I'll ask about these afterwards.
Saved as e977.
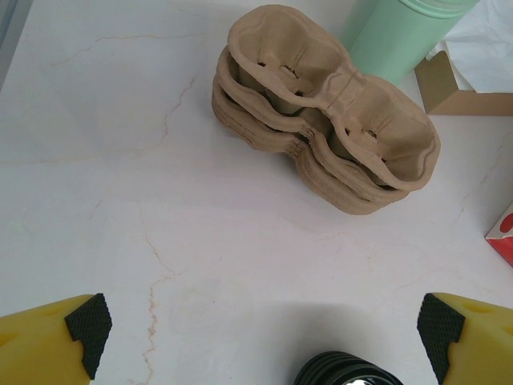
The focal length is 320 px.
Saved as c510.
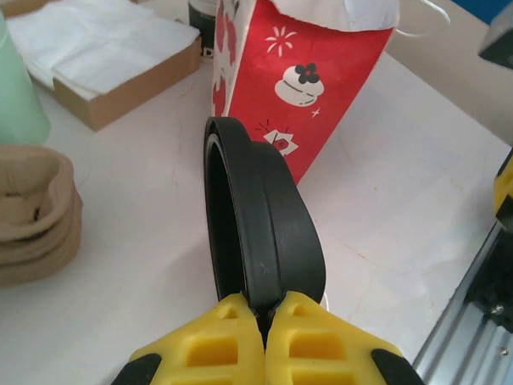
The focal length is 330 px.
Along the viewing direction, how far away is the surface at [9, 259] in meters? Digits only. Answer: 0.264
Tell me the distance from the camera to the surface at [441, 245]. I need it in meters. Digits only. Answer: 0.475
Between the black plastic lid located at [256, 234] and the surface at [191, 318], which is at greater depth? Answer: surface at [191, 318]
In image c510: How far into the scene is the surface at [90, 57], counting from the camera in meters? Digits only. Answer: 0.453
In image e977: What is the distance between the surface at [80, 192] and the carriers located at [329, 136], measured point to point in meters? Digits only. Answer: 0.256
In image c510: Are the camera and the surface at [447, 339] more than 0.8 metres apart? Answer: No.
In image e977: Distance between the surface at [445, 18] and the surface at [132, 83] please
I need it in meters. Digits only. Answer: 0.334
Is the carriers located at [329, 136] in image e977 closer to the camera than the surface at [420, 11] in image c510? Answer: Yes.
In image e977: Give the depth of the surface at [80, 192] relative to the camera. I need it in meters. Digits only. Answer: 0.325
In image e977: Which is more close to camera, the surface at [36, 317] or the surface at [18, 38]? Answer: surface at [36, 317]
